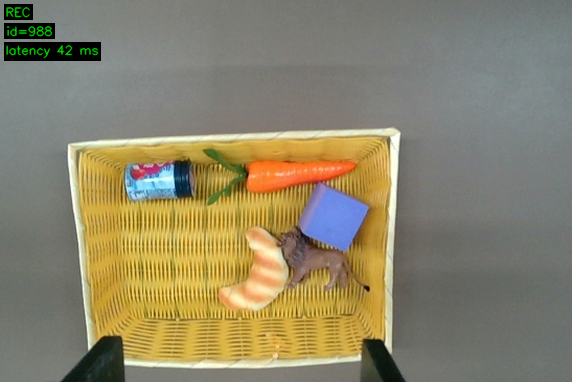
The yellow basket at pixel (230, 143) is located 34 cm from the end effector's fingertips.
